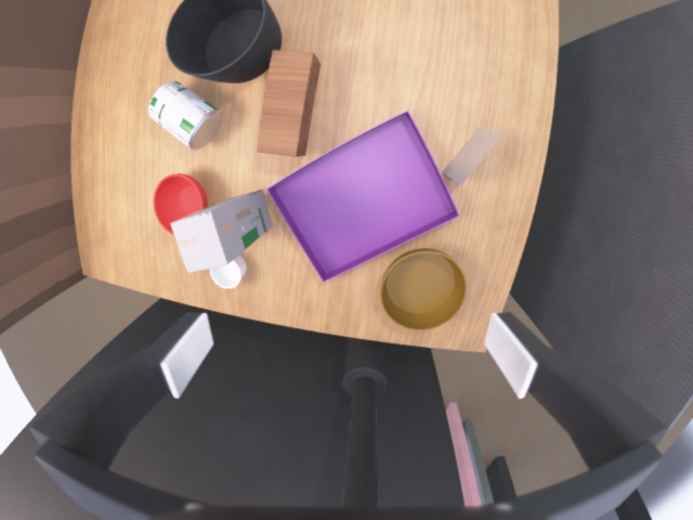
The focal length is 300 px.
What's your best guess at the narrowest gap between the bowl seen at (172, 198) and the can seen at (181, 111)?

~0.043 m

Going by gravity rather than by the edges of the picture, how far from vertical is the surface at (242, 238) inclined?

~0°

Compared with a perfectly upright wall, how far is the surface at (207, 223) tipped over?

~89°

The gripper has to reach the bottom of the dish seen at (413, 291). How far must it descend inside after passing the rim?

~0.037 m

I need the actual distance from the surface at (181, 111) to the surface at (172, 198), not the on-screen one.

~0.171 m

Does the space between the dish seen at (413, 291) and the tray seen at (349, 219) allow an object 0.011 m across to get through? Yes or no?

yes

